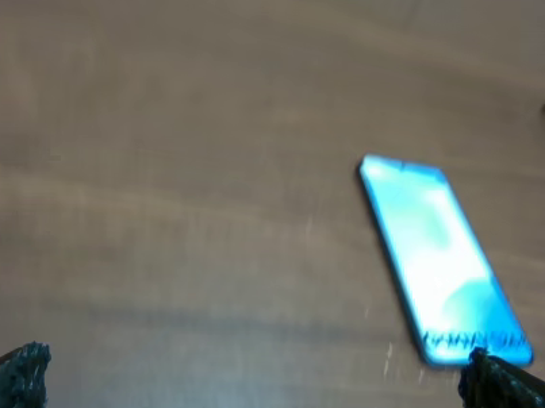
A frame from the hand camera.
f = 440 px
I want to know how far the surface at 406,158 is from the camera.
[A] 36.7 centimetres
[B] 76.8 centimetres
[A]
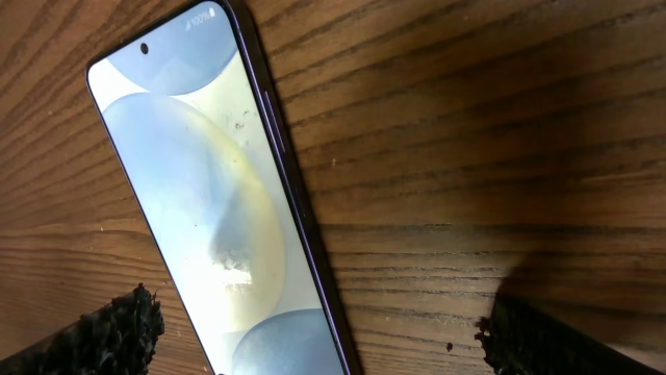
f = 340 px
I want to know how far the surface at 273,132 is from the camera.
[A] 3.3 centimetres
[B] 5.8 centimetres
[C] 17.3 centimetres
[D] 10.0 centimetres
[D]
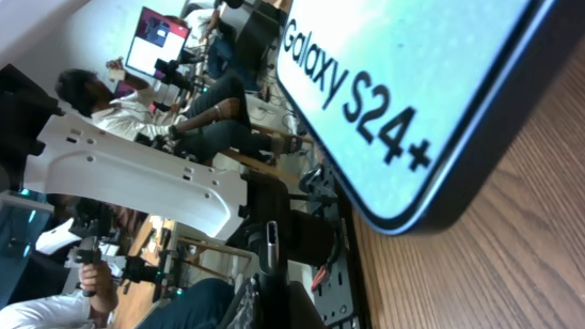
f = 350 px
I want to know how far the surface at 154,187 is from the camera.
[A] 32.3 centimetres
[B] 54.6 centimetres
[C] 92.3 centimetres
[A]
